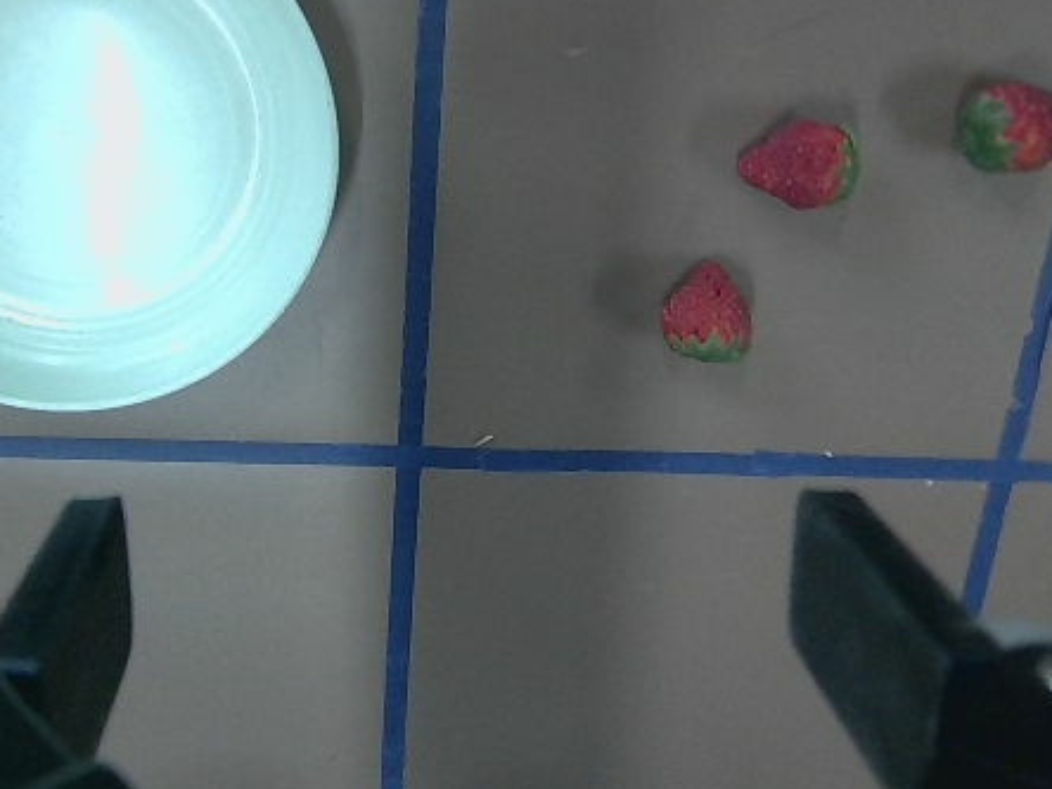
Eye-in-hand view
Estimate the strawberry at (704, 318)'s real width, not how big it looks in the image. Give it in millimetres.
30 millimetres

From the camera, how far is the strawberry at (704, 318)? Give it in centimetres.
39.4 centimetres

